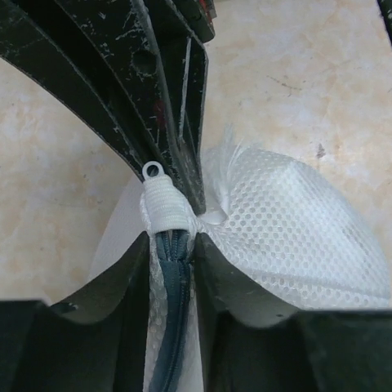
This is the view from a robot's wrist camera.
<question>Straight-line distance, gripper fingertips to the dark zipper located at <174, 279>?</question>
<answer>about 1.6 centimeters</answer>
